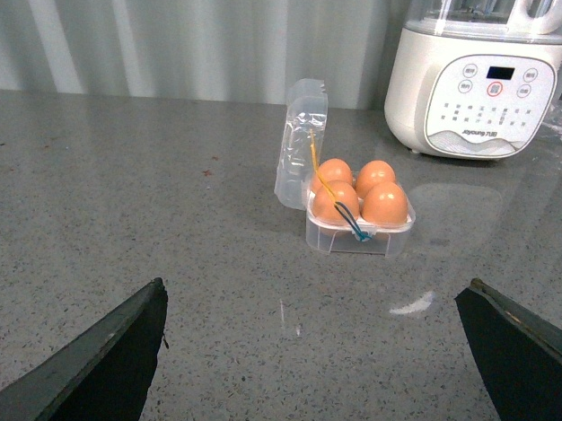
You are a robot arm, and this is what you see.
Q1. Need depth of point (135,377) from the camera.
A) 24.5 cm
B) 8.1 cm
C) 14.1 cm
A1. B

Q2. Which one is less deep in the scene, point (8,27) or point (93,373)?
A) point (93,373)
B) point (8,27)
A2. A

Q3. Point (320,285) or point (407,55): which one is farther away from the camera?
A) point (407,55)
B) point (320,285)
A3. A

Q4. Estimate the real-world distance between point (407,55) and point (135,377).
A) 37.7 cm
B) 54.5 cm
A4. B

